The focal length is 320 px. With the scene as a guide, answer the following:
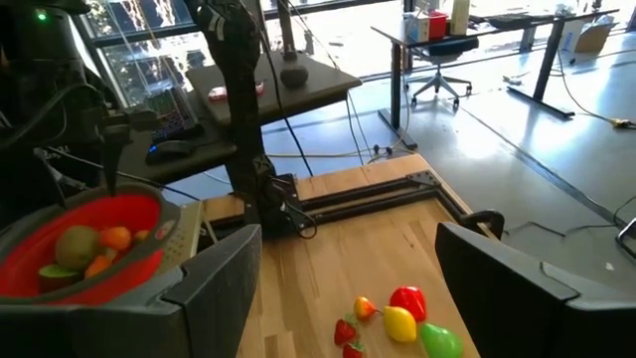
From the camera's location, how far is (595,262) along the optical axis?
1526 mm

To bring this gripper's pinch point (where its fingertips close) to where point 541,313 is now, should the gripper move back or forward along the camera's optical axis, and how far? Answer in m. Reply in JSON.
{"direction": "back", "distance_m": 0.046}

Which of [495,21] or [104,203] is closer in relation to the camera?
[104,203]

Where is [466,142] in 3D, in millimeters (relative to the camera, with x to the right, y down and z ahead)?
(1135, -291, 2557)

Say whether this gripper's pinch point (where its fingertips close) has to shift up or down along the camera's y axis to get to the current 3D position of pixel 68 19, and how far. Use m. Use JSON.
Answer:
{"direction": "up", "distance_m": 0.178}

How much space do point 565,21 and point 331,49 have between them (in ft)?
6.918

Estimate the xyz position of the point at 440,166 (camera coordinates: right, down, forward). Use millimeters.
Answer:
(846, -92, 2332)

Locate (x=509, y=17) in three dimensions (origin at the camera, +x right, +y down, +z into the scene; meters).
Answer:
(1.296, -1.132, 2.229)

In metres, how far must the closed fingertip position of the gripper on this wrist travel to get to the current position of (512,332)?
0.052

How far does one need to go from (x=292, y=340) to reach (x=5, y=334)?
51.1 cm

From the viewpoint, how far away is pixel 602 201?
1.846 meters

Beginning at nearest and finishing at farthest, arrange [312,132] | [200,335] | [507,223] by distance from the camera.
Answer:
[200,335]
[507,223]
[312,132]

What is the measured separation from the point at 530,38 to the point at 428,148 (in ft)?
7.748

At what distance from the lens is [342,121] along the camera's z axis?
120.47 inches

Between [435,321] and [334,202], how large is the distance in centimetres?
33.3

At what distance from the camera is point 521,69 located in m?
3.518

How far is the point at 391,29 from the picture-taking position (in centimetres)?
243.5

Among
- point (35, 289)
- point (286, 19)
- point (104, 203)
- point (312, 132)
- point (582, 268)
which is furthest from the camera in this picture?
point (312, 132)

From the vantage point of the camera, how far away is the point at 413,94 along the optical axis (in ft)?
10.718

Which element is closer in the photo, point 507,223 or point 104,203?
point 104,203

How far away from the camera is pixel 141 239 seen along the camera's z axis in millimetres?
444

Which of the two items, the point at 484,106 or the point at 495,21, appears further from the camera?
the point at 484,106

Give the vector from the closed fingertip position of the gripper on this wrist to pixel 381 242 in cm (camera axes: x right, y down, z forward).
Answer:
(10.2, 10.6, 52.7)

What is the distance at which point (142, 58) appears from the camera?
326.6 cm

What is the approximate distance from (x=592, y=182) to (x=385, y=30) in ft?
5.692

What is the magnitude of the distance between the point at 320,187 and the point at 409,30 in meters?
1.800

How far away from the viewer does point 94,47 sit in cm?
308.8
